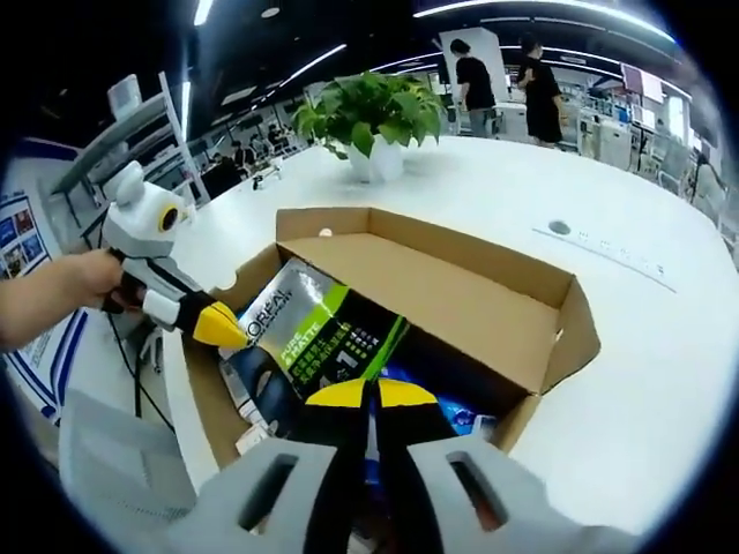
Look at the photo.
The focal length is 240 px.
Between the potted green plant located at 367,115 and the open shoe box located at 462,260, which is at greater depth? potted green plant
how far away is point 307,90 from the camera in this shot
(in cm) 495.2
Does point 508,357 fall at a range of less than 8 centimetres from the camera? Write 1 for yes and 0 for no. 0
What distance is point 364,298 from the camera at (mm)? 171
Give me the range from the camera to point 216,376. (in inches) 7.8
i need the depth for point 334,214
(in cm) 33.0
